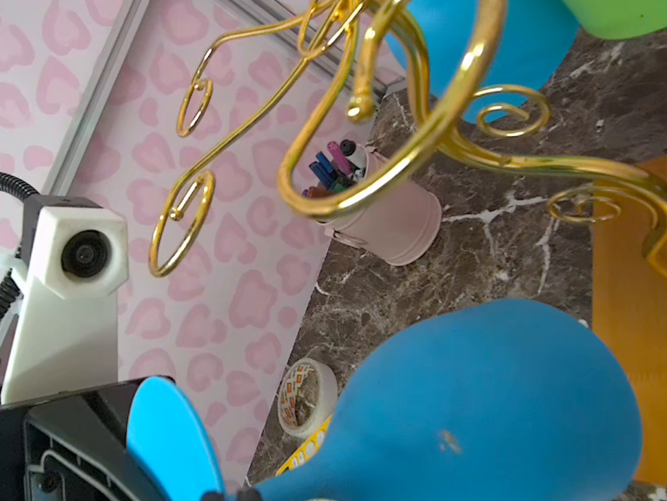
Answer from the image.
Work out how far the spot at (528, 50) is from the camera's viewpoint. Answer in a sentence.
The photo places the spot at (528, 50) at a depth of 270 millimeters.
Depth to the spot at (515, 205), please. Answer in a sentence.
The depth of the spot at (515, 205) is 505 millimeters.
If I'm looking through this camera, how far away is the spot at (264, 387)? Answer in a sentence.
In camera coordinates, the spot at (264, 387) has a depth of 747 millimeters.
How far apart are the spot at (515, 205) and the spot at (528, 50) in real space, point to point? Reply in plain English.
Straight-line distance, the spot at (515, 205) to the spot at (528, 50): 251 millimeters.
